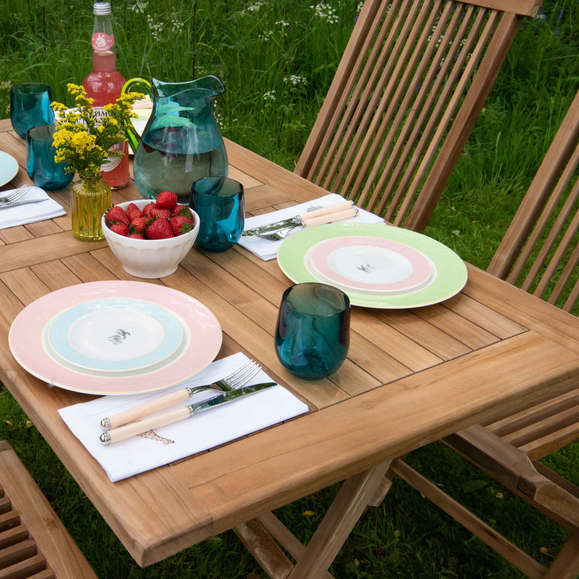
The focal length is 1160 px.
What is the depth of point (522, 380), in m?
1.48
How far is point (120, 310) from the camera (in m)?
1.52
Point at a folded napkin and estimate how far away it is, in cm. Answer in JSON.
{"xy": [185, 429], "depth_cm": 134.3}
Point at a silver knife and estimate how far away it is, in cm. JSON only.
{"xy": [179, 413], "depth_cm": 134.9}
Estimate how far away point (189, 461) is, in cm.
130.2
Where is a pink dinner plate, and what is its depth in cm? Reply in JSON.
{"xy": [124, 383], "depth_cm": 139.0}
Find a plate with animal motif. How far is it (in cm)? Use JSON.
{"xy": [103, 336], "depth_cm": 146.9}
